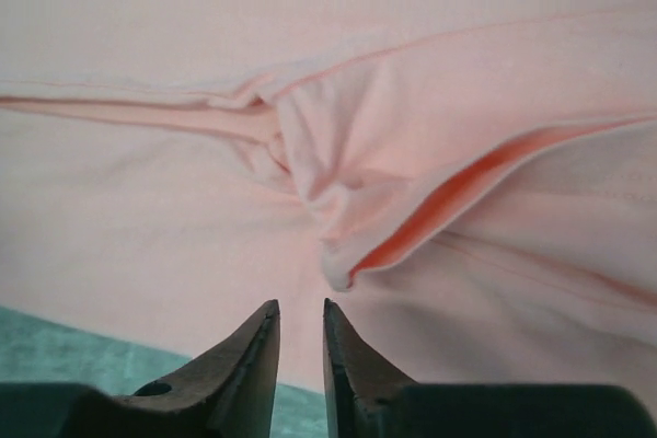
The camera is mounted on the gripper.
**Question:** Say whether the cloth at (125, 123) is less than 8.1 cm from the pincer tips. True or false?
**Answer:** False

